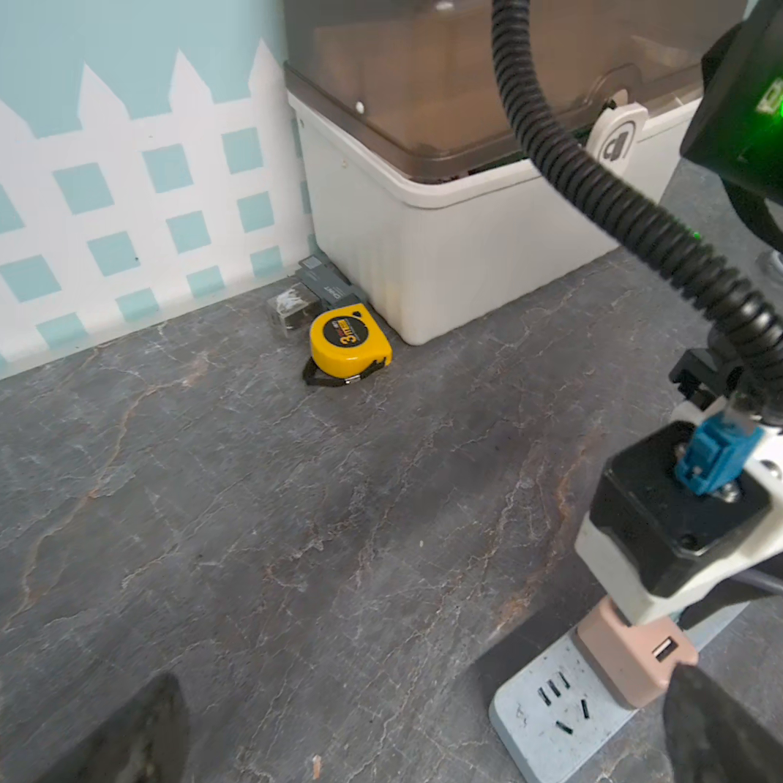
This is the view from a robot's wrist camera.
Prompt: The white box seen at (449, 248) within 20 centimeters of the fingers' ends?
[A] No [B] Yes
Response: [A] No

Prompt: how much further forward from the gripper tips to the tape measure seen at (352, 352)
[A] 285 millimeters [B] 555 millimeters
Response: [A] 285 millimeters

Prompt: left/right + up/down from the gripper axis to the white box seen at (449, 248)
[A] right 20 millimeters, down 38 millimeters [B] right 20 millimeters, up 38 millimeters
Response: [B] right 20 millimeters, up 38 millimeters

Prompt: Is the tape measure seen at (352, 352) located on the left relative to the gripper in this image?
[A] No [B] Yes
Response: [B] Yes

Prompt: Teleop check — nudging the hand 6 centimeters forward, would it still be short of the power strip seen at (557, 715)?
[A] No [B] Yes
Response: [B] Yes

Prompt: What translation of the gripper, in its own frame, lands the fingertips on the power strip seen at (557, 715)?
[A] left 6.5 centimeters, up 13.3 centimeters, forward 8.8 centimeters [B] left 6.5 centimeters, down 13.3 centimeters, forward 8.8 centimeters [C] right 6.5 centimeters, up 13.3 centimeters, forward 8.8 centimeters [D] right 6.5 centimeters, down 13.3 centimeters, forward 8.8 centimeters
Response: [D] right 6.5 centimeters, down 13.3 centimeters, forward 8.8 centimeters

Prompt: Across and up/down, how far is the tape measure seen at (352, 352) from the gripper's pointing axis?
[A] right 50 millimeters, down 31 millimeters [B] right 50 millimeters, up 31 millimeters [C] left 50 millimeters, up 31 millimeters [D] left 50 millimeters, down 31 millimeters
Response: [D] left 50 millimeters, down 31 millimeters

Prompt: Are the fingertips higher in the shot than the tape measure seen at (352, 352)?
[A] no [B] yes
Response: [A] no

